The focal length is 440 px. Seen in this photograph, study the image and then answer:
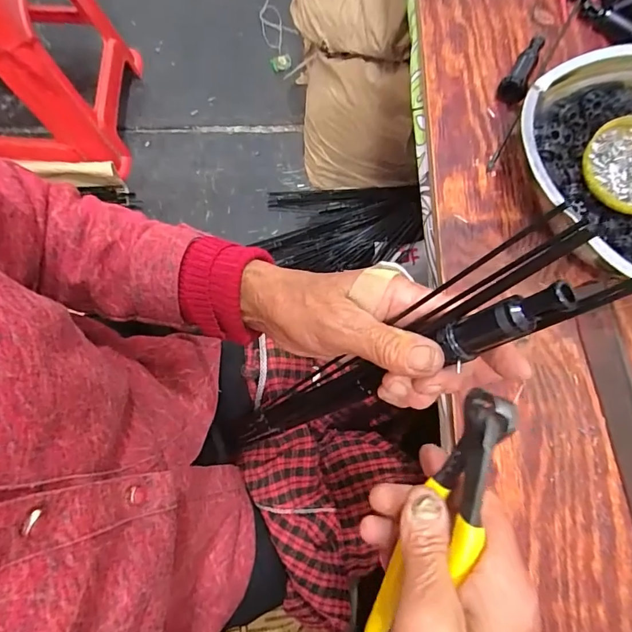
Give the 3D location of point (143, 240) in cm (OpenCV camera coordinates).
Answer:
(-11.7, -5.1, 30.0)

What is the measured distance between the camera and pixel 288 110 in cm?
141.3

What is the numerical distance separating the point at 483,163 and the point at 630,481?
28.8 cm

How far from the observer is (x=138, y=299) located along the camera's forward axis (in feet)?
1.032

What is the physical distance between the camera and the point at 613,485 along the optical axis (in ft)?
1.140

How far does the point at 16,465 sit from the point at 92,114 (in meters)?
1.107

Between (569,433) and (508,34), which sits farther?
(508,34)

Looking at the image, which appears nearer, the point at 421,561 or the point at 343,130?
the point at 421,561

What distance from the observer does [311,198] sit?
1215 millimetres

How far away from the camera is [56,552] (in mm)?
192

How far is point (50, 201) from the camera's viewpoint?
1.007 ft

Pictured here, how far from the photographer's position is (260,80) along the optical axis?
1.428 metres

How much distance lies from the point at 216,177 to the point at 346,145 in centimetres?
40.0

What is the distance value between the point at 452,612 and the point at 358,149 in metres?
1.021

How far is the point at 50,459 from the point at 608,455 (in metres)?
0.387

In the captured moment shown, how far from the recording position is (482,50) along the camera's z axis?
0.425m

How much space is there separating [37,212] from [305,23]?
0.909m

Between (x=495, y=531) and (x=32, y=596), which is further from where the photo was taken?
(x=495, y=531)

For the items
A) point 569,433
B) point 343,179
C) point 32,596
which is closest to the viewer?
point 32,596

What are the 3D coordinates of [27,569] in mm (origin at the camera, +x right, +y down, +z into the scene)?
(-116, 102, 178)

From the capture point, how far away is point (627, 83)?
1.236 ft

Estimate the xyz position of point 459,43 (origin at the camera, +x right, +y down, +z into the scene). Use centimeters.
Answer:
(13.8, -26.1, 42.4)

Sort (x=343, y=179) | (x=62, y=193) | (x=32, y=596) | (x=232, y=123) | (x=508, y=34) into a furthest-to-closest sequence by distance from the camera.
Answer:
(x=232, y=123)
(x=343, y=179)
(x=508, y=34)
(x=62, y=193)
(x=32, y=596)
